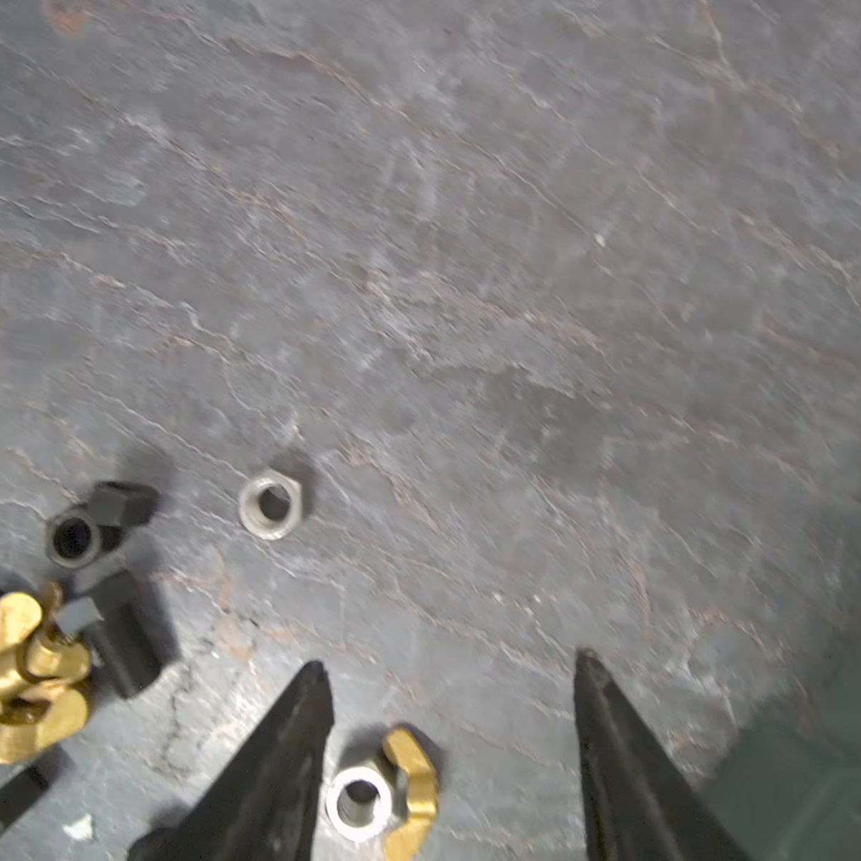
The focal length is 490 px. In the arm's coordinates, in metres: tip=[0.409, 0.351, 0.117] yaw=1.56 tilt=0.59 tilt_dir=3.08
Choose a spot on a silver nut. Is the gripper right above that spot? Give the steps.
Silver nut: pixel (271, 503)
Where the gripper would land: (444, 588)
Error right in the image ≈ -0.069 m
Error up in the image ≈ 0.031 m
Image right, in the arm's axes = (cos(yaw), sin(yaw)) = (cos(1.56), sin(1.56)) = (0.011, 1.000)
Image up, in the arm's axes = (-sin(yaw), cos(yaw)) = (-1.000, 0.011)
Move = error right · image right + error up · image up = -0.069 · (0.011, 1.000) + 0.031 · (-1.000, 0.011) = (-0.032, -0.069) m
New position = tip + move = (0.409, 0.351) + (-0.032, -0.069) = (0.377, 0.282) m
Distance to move = √((-0.032)² + (-0.069)²) = 0.076 m
Lined up (within 0.02 m)? 0.076 ≥ 0.02, so no
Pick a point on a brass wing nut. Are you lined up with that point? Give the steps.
Brass wing nut: pixel (412, 782)
Where the gripper would land: (444, 588)
Error right in the image ≈ -0.012 m
Error up in the image ≈ -0.064 m
Image right, in the arm's axes = (cos(yaw), sin(yaw)) = (cos(1.56), sin(1.56)) = (0.011, 1.000)
Image up, in the arm's axes = (-sin(yaw), cos(yaw)) = (-1.000, 0.011)
Move = error right · image right + error up · image up = -0.012 · (0.011, 1.000) + (-0.064) · (-1.000, 0.011) = (0.064, -0.013) m
New position = tip + move = (0.409, 0.351) + (0.064, -0.013) = (0.473, 0.338) m
Distance to move = √(0.064² + (-0.013)²) = 0.065 m
Lined up (within 0.02 m)? 0.065 ≥ 0.02, so no
